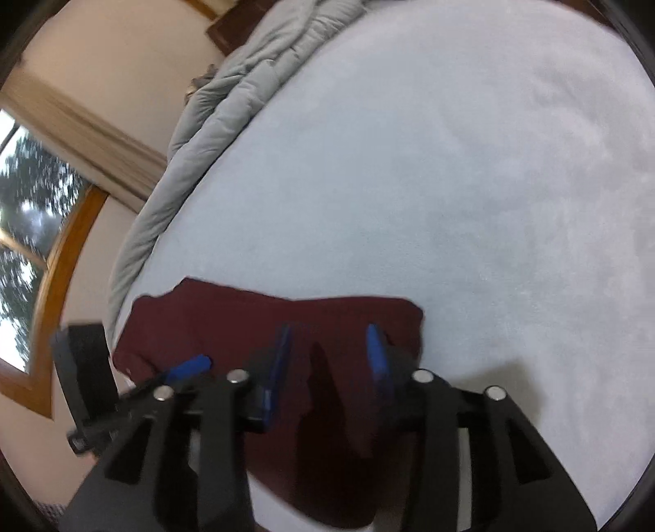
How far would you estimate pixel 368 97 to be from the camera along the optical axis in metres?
0.335

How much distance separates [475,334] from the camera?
128 millimetres

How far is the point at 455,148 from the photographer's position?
0.192 meters

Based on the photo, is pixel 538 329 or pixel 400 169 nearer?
pixel 538 329

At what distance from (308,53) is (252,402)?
106.0cm

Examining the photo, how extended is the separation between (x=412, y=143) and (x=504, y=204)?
0.426 feet

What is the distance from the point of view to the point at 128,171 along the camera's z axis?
1.029 metres

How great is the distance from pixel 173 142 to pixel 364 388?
124.9cm

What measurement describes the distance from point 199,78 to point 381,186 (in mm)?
2075

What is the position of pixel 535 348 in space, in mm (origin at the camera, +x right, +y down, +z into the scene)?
(117, 45, 101)

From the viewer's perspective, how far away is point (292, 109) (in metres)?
0.518

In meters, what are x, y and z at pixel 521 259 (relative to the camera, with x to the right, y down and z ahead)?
(0.122, -0.006, 0.125)

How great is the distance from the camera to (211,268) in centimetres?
38.4

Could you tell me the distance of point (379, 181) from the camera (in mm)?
239

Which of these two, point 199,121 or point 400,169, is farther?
point 199,121

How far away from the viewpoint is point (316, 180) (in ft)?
1.021
